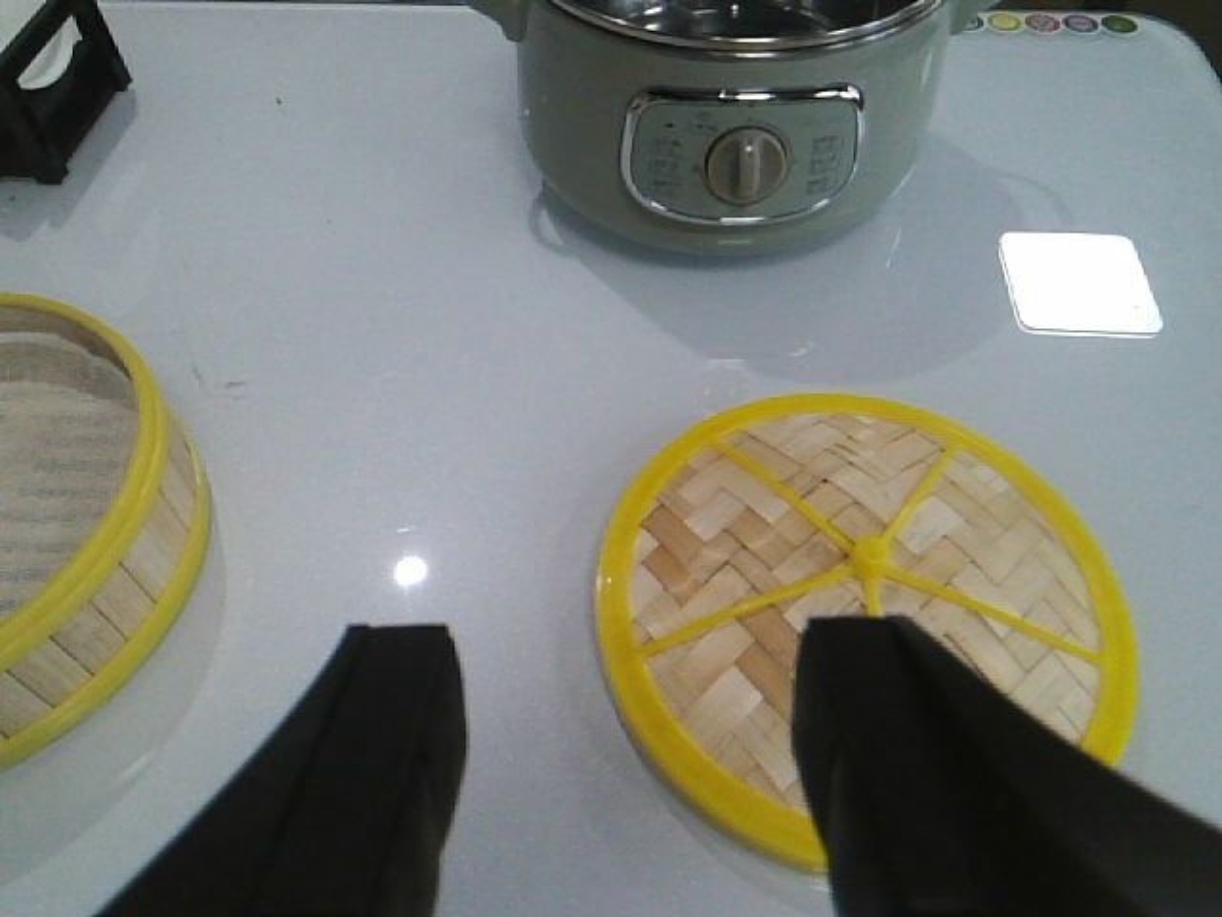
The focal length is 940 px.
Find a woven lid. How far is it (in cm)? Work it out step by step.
Pixel: (799, 507)
Edges: (617, 698), (1083, 526)
Size in the image = sqrt((1083 - 617)^2 + (698 - 526)^2) = 497 px
Actual size: about 21.9 cm
Depth = focal length * actual size / size in the image = 940 * 21.9 / 497 = 41.4 cm
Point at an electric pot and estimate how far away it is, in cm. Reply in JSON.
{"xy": [701, 125], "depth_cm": 45.8}
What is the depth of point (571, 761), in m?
0.377
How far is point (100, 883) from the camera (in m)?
0.350
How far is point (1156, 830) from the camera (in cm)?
6.9
